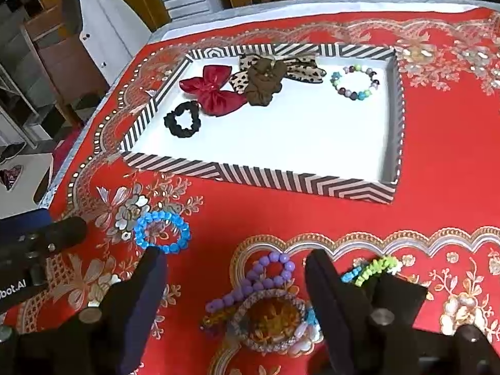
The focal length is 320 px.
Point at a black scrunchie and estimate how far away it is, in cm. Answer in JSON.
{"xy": [191, 106], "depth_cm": 42.3}
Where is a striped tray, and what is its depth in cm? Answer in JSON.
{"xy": [242, 173], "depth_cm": 31.8}
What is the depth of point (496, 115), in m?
0.292
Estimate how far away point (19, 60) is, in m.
2.076
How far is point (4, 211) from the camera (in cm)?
170.6
